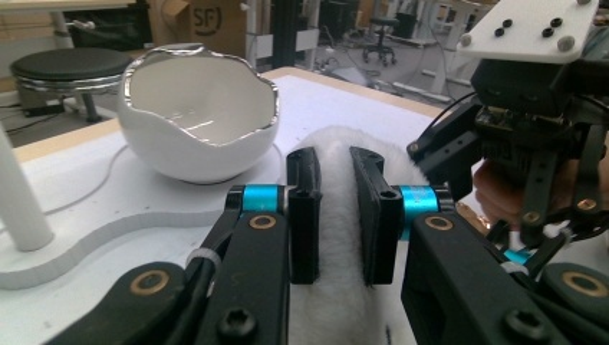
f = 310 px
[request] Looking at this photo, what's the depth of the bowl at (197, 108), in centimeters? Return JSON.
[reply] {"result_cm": 32.7}
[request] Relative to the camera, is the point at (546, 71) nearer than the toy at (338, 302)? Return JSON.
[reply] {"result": false}
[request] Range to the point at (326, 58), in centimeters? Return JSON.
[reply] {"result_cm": 292.2}
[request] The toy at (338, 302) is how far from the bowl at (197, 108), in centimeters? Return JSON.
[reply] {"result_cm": 28.9}
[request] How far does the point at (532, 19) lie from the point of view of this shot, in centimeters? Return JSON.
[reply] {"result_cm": 15.0}
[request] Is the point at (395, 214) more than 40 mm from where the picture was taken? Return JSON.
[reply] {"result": true}
